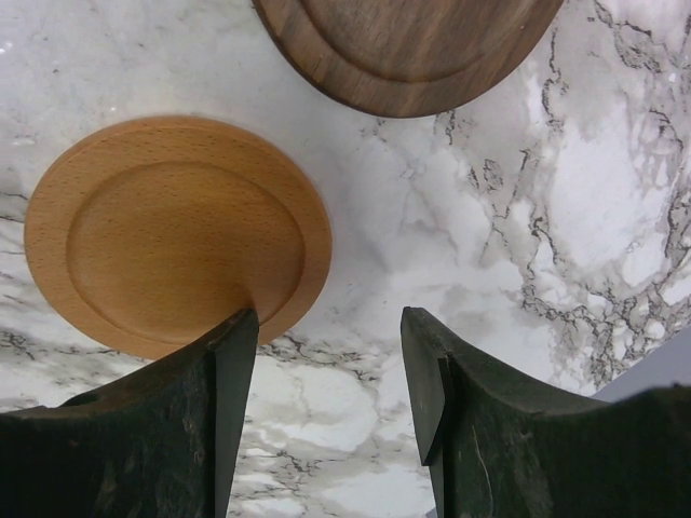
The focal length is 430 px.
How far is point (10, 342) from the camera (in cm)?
14.1
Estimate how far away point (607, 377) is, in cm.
26.3
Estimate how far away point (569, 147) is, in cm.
15.3
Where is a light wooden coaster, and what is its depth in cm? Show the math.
Pixel: (168, 223)
Edges: (27, 256), (325, 213)
Apparent size = √((325 − 27)² + (256 − 213)²) = 301 px
Actual size ≈ 8.8 cm
Distance = focal length × actual size ÷ apparent size = 430 × 8.8 ÷ 301 = 12.6 cm
